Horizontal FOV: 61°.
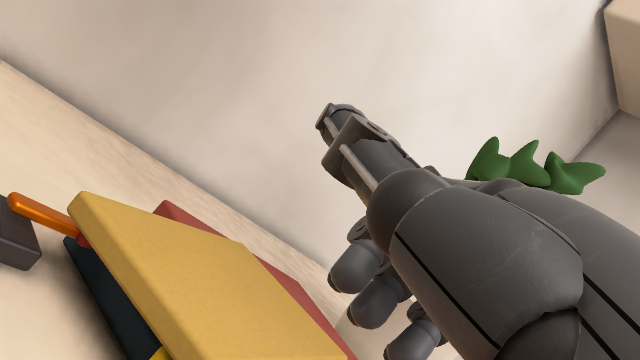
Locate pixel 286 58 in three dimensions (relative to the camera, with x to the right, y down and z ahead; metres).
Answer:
(-0.071, -0.259, 1.154)

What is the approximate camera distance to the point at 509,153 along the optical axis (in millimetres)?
1881

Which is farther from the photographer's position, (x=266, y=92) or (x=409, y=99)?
(x=409, y=99)

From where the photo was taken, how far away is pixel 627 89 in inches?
77.11

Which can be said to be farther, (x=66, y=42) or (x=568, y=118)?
(x=568, y=118)

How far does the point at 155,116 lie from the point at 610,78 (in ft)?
5.624

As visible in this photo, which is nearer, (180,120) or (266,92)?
(180,120)

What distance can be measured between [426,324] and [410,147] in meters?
1.414

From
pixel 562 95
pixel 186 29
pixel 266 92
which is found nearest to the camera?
pixel 186 29

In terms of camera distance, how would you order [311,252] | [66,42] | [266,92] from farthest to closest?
[311,252], [266,92], [66,42]

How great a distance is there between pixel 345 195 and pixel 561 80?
895 mm

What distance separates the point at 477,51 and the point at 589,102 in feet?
2.530

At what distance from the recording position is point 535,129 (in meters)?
1.896

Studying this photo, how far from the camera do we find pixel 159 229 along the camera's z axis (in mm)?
454

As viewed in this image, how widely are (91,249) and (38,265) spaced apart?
4.7 cm

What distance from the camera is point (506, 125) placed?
177.7cm

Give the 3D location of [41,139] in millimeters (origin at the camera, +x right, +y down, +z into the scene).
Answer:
(-349, -51, 678)

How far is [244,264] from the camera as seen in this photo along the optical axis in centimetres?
54.6

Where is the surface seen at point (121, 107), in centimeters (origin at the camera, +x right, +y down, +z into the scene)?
(-36.8, -13.5, 100.5)

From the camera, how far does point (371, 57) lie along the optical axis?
1.289 m

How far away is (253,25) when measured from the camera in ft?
3.510

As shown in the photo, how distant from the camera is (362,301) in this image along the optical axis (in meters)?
0.162

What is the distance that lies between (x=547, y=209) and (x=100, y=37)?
95.3 centimetres
